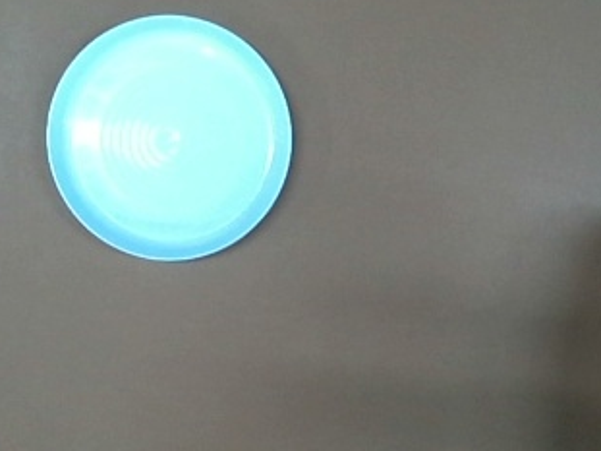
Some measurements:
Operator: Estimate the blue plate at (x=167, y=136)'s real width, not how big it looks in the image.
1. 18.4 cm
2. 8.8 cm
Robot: 1
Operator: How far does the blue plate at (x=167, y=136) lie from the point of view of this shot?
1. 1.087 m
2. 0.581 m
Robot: 2
